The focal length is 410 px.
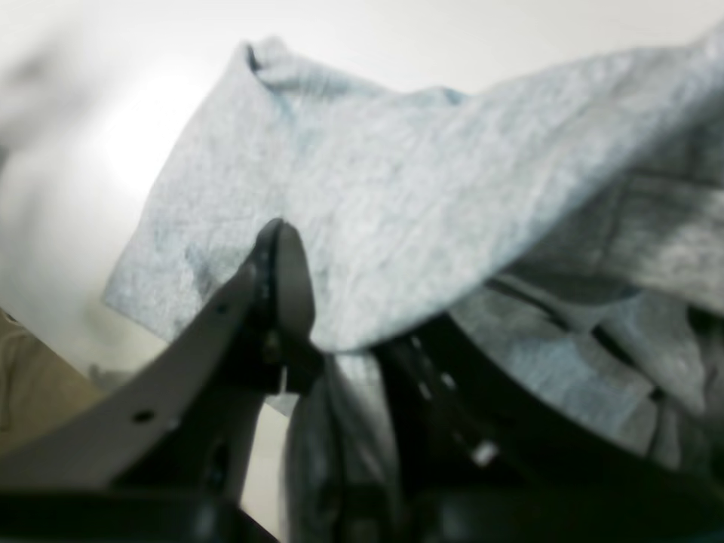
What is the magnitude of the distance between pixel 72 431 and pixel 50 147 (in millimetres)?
199

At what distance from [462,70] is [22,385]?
4.346ft

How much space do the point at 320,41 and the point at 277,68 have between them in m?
0.022

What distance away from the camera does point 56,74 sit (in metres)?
0.190

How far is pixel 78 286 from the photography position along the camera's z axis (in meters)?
0.202

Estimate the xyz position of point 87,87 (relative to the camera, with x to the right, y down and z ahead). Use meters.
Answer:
(-0.129, -0.087, 0.189)

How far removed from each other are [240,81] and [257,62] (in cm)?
1.2

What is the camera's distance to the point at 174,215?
18.3 cm

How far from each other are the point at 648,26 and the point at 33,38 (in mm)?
270

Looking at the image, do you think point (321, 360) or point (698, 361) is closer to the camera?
point (321, 360)

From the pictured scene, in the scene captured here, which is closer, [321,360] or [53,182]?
[321,360]

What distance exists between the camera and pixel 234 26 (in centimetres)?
18.0

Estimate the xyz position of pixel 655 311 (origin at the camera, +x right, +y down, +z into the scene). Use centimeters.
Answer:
(11.1, 1.5, 16.0)

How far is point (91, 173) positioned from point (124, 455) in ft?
0.624

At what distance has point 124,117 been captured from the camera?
18.9 centimetres

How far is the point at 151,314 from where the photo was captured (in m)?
0.190

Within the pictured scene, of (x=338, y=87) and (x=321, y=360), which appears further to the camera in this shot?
(x=338, y=87)

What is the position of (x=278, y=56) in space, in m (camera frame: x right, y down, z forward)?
(-0.037, -0.094, 0.179)

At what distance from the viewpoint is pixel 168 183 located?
0.184 meters

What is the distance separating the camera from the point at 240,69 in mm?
179

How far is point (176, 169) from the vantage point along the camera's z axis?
183 mm
